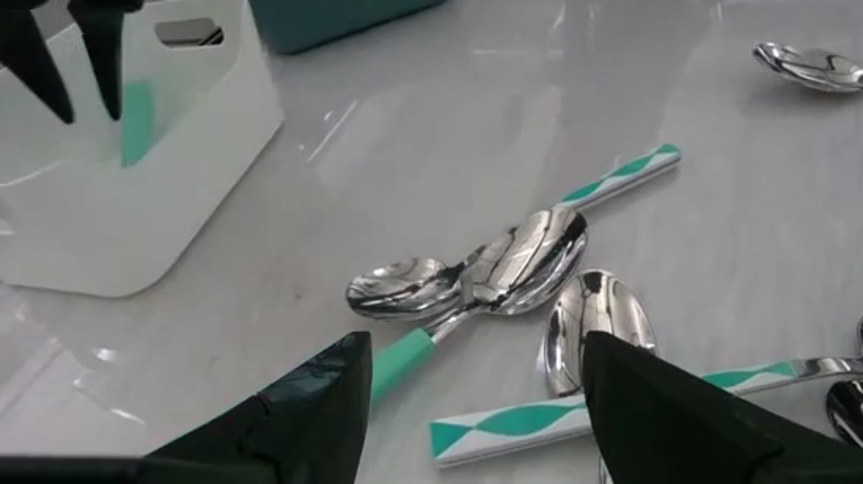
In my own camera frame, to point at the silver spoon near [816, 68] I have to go up.
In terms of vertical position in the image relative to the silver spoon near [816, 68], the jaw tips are further down.
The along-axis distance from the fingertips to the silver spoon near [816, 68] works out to 18.7 centimeters.
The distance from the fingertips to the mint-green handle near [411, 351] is 9.3 centimeters.
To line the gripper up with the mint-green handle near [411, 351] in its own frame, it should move 1.7 centimeters left and 4.2 centimeters down.
